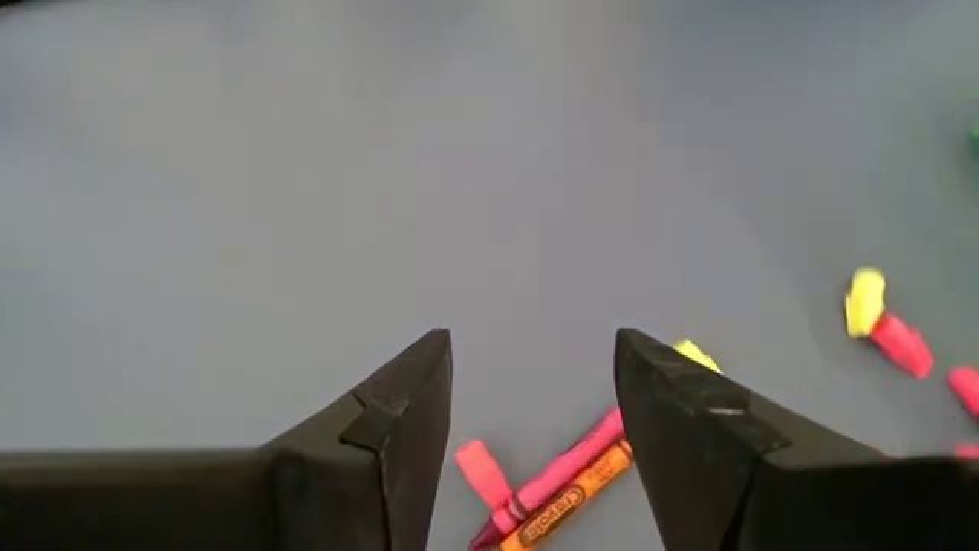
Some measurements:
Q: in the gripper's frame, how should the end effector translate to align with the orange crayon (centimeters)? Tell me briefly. 3.5 cm right and 7.0 cm down.
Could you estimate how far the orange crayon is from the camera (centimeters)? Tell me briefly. Depth: 17.9 cm.
